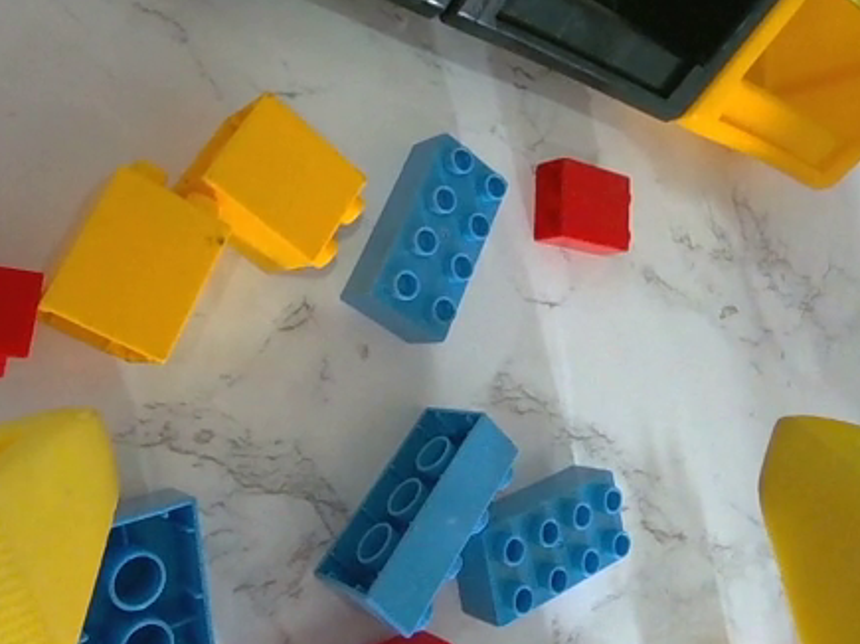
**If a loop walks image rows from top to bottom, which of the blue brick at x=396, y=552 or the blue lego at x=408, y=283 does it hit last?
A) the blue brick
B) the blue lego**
A) the blue brick

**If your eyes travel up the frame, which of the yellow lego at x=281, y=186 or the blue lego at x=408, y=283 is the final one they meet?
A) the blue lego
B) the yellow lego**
B) the yellow lego

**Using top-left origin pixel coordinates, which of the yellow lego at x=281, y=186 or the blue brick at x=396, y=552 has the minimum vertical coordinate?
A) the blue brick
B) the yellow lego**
B) the yellow lego

